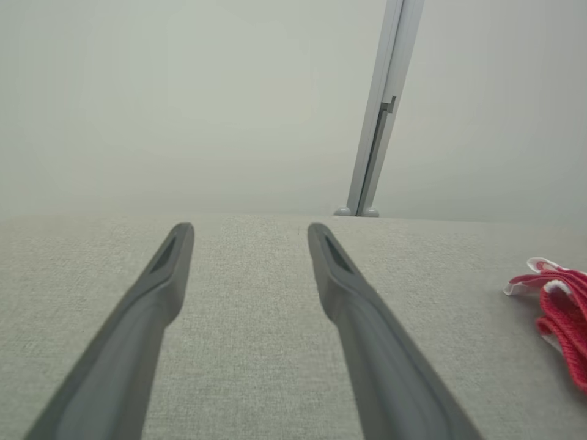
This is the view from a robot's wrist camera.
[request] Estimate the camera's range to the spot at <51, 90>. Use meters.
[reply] roughly 0.554 m
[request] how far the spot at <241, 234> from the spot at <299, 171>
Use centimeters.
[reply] roughly 36.7 cm
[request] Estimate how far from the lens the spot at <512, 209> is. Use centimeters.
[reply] roughly 80.9 cm
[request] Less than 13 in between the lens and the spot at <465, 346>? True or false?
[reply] true
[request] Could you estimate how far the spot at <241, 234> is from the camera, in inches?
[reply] roughly 14.4 in
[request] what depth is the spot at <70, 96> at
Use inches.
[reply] roughly 22.2 in
